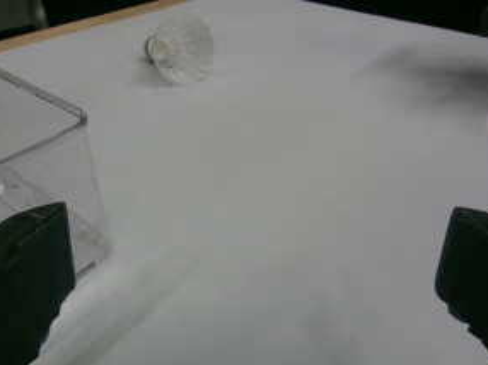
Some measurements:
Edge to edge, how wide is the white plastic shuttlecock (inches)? 2.4 inches.
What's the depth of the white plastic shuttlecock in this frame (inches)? 14.5 inches.
